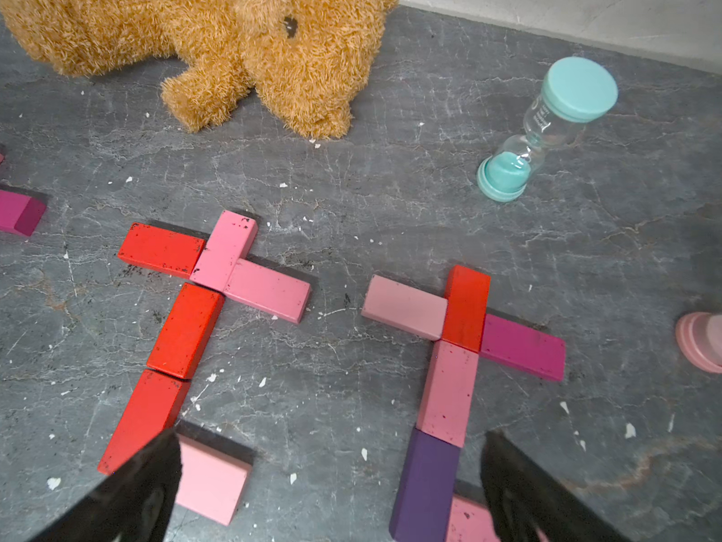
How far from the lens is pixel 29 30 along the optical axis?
218 mm

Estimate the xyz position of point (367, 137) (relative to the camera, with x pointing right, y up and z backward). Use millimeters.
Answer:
(4, 121, -297)

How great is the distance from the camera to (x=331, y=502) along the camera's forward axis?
200mm

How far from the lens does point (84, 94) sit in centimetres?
27.6

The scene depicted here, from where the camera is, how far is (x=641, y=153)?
0.33m

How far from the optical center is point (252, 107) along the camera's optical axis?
0.959 feet

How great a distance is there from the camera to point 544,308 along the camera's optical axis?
0.26 m

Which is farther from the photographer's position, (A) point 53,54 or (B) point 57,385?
(A) point 53,54

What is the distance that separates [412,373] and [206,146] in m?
0.26

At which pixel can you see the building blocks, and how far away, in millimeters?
(184, 331), 207 millimeters

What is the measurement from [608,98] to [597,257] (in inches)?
5.09

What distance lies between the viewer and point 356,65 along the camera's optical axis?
9.75 inches

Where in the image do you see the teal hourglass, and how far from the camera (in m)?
(541,131), 0.230 m

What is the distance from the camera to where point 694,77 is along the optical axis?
14.64 inches

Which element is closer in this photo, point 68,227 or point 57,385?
point 57,385

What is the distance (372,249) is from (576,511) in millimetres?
207

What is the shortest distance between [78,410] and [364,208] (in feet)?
0.85

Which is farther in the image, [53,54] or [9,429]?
[53,54]

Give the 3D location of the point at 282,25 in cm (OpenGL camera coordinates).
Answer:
(-5.9, 16.9, -22.1)
